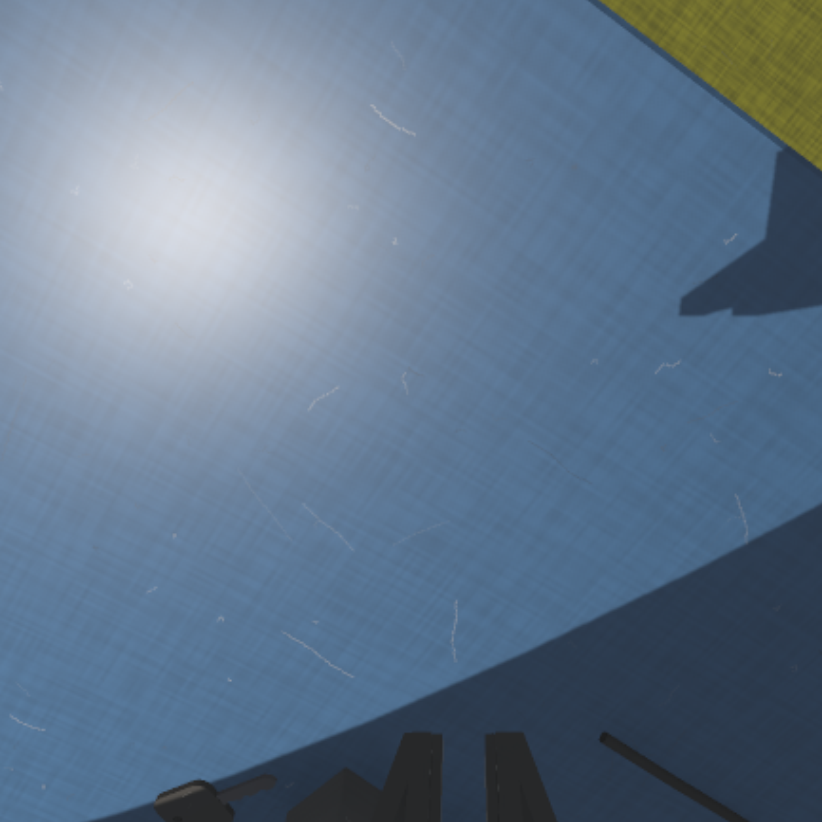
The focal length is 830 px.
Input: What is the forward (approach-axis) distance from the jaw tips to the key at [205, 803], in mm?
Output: 147 millimetres.
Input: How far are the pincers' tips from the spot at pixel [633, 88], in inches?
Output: 7.1 inches.
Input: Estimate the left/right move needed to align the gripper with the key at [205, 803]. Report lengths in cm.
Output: 10.8 centimetres to the left.
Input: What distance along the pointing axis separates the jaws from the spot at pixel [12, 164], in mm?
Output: 146 millimetres.
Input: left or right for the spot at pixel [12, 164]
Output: Left.
